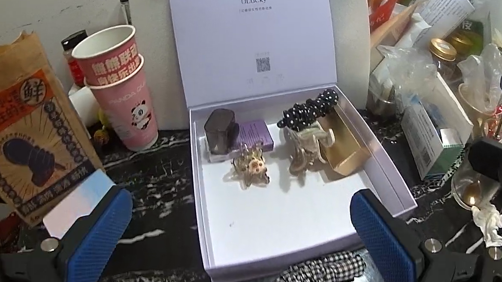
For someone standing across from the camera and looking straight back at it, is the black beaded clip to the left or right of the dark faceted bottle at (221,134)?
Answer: Left.
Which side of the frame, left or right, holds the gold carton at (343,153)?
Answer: Right.
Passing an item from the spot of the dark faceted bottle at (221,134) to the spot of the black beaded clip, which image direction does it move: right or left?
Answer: Right.
